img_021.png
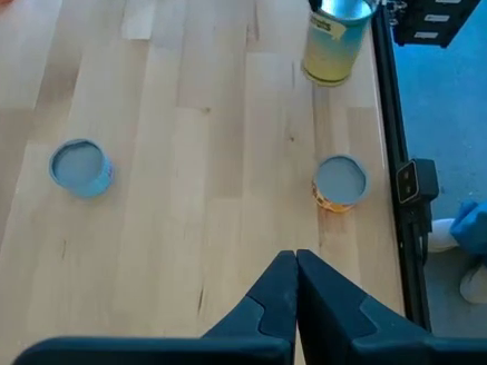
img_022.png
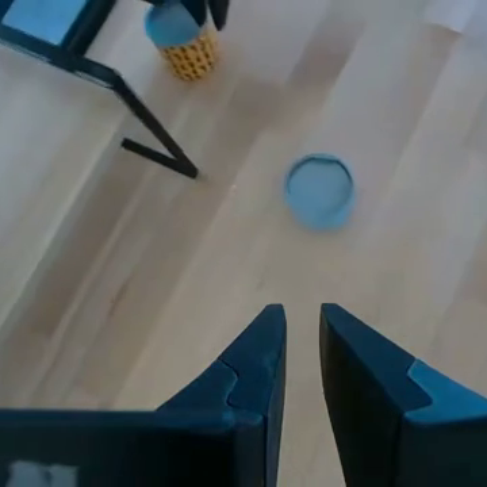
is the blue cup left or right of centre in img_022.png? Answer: right
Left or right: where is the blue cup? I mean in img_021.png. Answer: left
